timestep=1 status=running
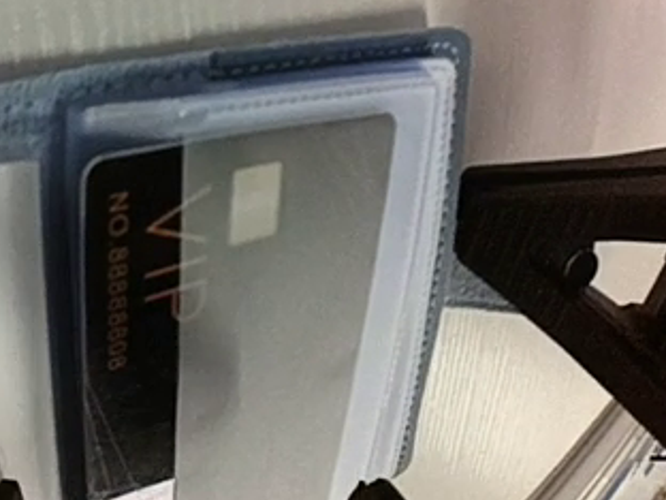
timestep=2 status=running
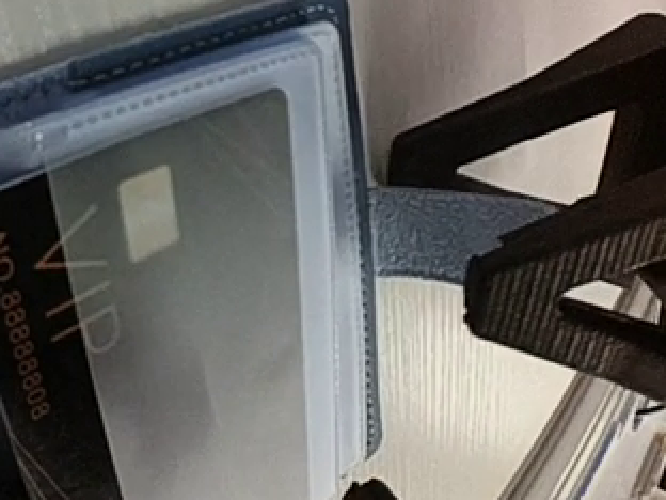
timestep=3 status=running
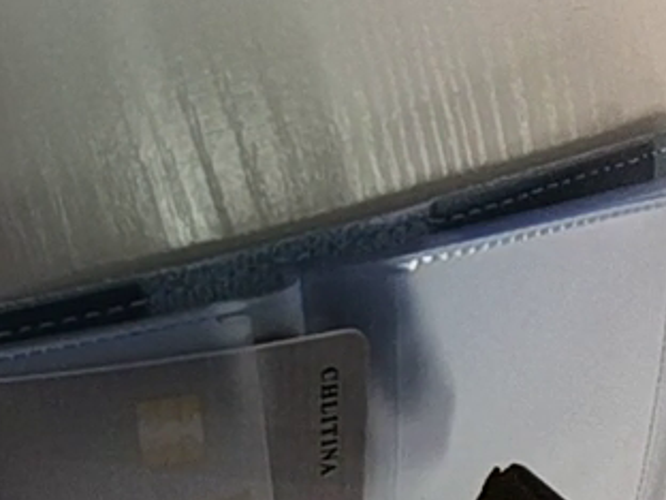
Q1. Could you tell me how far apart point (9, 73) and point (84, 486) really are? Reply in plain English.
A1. The real-world distance between point (9, 73) and point (84, 486) is approximately 2.2 inches.

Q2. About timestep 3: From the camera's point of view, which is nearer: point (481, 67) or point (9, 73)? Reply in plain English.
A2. Depth-wise, of point (481, 67) and point (9, 73), the nearer is point (9, 73).

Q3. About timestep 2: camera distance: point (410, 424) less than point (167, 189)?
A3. No

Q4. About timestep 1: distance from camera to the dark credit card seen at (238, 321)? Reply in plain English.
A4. The distance between the lens and the dark credit card seen at (238, 321) is 4.5 inches.

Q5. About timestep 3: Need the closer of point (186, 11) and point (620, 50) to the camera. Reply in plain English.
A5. Comparing point (186, 11) and point (620, 50), the smaller distance from the camera belongs to point (186, 11).

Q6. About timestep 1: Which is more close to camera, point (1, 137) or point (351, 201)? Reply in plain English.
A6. Between point (1, 137) and point (351, 201), the one that comes first in depth is point (1, 137).

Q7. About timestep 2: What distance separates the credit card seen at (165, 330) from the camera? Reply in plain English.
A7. In camera coordinates, the credit card seen at (165, 330) has a depth of 4.0 inches.

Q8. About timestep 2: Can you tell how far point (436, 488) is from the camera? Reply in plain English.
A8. The camera sees point (436, 488) at a depth of 9.3 inches.

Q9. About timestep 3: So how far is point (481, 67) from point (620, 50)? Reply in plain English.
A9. Point (481, 67) and point (620, 50) sit about 1.2 inches from each other.

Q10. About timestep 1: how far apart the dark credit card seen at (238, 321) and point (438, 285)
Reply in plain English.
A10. A straight line from the dark credit card seen at (238, 321) to point (438, 285) would be 2.3 inches long.

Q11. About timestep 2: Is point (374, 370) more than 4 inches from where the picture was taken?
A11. Yes

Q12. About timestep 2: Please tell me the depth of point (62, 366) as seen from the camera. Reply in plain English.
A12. Relative to the camera, point (62, 366) sits at a depth of 3.5 inches.

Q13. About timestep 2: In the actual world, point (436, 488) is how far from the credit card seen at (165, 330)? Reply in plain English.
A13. The segment joining point (436, 488) and the credit card seen at (165, 330) has a length of 6.4 inches.

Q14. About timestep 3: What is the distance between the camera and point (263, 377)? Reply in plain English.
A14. In camera coordinates, point (263, 377) has a depth of 3.8 inches.

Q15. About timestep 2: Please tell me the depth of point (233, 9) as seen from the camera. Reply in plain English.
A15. Measured from the camera, point (233, 9) is 4.3 inches away.

